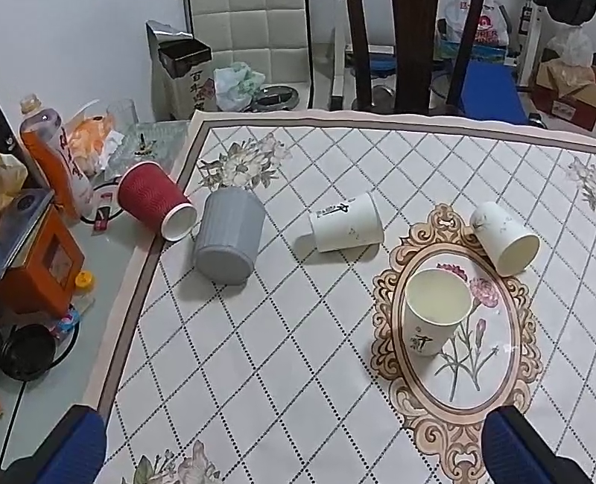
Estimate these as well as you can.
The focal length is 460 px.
Operator: Figure out the depth difference between the surface at (37, 321) and the closer white paper cup at (431, 319)
Reply in plain English.
Robot: The camera's distance to the surface at (37, 321) is greater than its distance to the white paper cup at (431, 319) by 4.6 inches.
Operator: From the viewpoint of this shot, is the side table at (42, 380) under 30 inches away?
Robot: yes
Operator: What depth would a depth sensor at the camera report for the surface at (559, 404)? Reply in plain English.
Robot: The surface at (559, 404) appears at a camera distance of 17.9 inches.
Operator: Let me check the distance from the grey cup at (229, 246) to the red cup at (154, 211). Reply in plain English.
Robot: The Euclidean distance from the grey cup at (229, 246) to the red cup at (154, 211) measures 5.8 inches.
Operator: Determine whether the surface at (374, 94) is positioned farther from the camera than the grey cup at (229, 246).
Robot: yes
